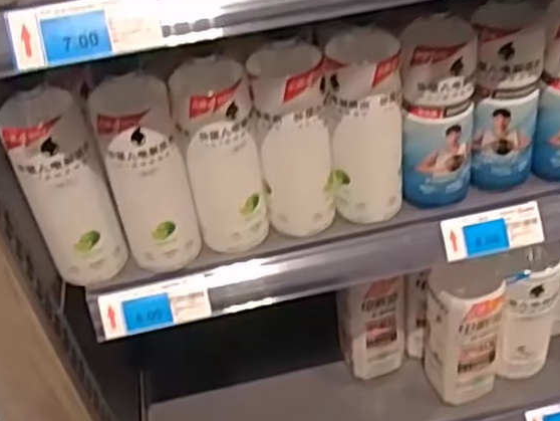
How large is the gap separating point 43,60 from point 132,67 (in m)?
0.104

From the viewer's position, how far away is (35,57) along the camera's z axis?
1.566 ft

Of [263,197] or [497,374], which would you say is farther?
[497,374]

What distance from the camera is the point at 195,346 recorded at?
39.15 inches

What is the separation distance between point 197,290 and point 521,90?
349mm

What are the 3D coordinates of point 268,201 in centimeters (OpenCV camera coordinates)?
(-1.1, -0.9, 66.5)

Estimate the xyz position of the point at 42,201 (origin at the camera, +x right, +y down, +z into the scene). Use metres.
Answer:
(-0.201, -0.008, 0.601)

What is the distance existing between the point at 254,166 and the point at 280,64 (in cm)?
9.3

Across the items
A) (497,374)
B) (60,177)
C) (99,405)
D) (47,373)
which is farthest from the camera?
(497,374)

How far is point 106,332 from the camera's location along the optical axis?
25.74 inches

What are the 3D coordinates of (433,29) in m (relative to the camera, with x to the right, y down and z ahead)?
(0.132, -0.156, 0.606)

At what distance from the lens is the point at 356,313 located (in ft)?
2.648

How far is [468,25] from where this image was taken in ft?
2.006

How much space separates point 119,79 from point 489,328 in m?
0.464

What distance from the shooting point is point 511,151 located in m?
0.669

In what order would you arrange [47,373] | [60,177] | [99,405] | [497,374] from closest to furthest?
[60,177], [47,373], [99,405], [497,374]

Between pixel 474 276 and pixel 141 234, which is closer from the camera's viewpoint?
pixel 141 234

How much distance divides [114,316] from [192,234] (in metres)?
0.103

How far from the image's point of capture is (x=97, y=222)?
631mm

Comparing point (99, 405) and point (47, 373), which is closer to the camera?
point (47, 373)

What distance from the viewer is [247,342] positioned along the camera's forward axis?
3.352 feet

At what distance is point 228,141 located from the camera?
0.595 m

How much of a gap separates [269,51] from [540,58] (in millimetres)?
246
